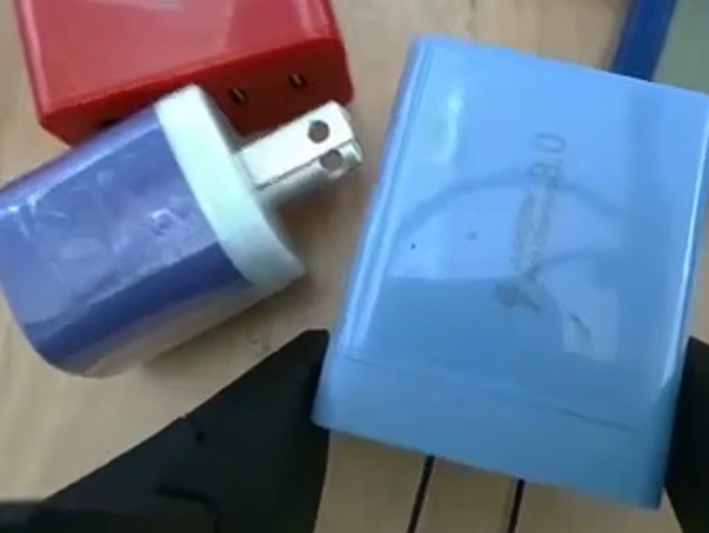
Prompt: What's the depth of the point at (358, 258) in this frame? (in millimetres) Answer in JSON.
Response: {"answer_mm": 92}

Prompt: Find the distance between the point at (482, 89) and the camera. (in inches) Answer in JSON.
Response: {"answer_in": 3.6}

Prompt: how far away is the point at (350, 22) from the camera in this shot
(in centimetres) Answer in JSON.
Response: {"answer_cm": 12.9}

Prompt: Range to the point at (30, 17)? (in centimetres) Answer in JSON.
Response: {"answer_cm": 10.6}

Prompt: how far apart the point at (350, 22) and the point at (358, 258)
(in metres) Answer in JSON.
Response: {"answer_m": 0.059}

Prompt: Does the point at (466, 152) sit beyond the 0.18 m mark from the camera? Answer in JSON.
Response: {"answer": false}

